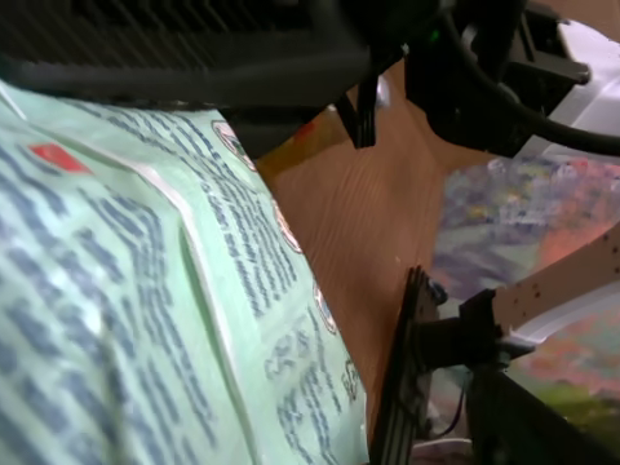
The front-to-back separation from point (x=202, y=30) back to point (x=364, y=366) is forty-three centimetres.
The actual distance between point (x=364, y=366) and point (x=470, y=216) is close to sixty-seven centimetres.
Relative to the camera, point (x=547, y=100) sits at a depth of nineteen centimetres.
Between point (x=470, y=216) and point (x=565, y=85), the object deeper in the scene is point (x=470, y=216).
